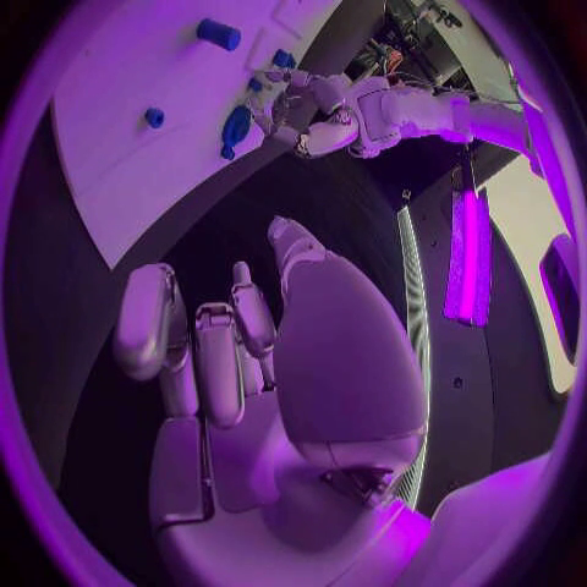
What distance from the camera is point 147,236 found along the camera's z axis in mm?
185

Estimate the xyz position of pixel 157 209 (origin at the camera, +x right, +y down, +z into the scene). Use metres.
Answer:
(-0.187, -0.093, 0.176)

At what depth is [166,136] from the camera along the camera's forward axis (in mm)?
115

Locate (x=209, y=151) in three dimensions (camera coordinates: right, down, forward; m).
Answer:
(-0.128, -0.180, 0.207)

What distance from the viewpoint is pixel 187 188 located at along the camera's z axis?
8.66 inches

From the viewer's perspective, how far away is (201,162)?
20.6 centimetres

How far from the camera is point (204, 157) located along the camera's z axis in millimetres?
206

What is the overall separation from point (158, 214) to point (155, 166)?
0.240 feet

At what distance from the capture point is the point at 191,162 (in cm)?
18.5

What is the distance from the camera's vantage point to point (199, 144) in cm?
17.6

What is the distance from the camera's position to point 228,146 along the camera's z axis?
22.5 cm

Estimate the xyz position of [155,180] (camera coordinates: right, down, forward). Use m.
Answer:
(-0.163, -0.109, 0.142)

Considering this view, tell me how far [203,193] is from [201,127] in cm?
13.9

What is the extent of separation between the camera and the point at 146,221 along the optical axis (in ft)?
0.545
